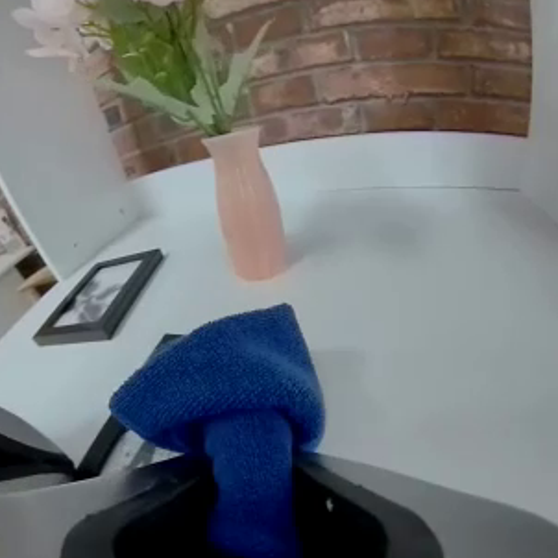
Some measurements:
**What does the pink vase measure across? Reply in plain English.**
About 5.0cm.

